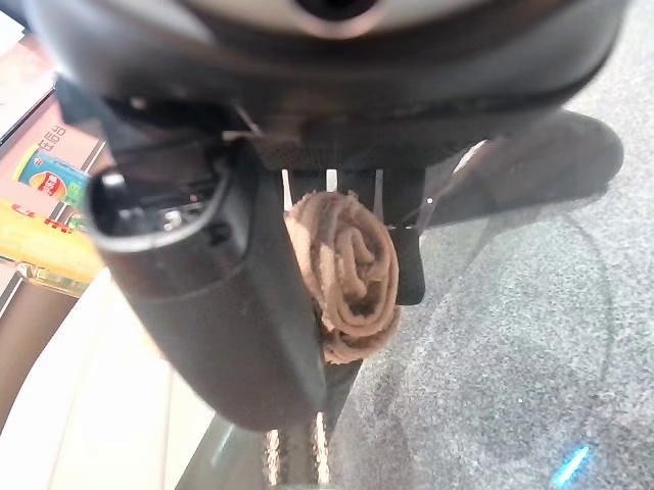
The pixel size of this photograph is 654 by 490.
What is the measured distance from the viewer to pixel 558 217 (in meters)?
0.447

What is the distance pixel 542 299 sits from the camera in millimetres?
412

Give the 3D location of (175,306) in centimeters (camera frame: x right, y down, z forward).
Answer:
(-2.8, 1.0, 5.9)

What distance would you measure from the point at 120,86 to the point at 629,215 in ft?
1.791

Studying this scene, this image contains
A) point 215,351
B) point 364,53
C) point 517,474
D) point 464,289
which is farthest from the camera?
point 464,289

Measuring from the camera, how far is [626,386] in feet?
1.054

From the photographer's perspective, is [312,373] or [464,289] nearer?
[312,373]

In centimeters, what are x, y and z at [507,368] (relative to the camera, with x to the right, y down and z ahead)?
(23.7, 14.7, 40.0)

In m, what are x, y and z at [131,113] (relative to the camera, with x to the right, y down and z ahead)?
(-0.031, -0.022, 0.050)

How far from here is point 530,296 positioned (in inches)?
16.62

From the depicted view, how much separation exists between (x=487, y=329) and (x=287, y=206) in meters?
0.423

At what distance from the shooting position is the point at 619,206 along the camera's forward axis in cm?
40.4

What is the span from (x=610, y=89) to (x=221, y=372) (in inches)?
27.12

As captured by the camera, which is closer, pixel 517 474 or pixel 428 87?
pixel 428 87

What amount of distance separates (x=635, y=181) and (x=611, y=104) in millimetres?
149

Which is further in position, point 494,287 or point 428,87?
point 494,287

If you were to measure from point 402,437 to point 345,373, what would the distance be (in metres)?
0.405

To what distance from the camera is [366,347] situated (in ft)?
0.336

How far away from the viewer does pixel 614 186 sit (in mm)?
418

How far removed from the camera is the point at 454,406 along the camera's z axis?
0.419 meters

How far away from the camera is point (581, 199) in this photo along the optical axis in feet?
1.438

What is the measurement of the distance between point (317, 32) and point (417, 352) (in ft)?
1.657

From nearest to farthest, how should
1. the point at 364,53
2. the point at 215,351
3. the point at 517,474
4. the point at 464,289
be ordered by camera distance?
1. the point at 364,53
2. the point at 215,351
3. the point at 517,474
4. the point at 464,289
